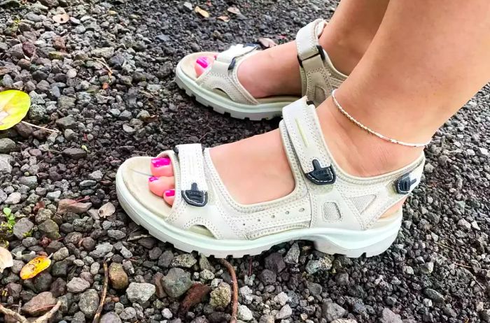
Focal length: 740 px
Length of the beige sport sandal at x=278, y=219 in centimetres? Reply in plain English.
About 26.4 centimeters.
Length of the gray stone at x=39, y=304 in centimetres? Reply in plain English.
About 2.7 centimeters.
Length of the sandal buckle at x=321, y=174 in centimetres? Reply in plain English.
About 2.5 centimeters.
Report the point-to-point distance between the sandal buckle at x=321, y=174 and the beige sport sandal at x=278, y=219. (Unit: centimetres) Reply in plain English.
Estimated: 5.9 centimeters.
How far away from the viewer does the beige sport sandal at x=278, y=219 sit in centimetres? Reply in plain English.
It's 65.3 centimeters away.
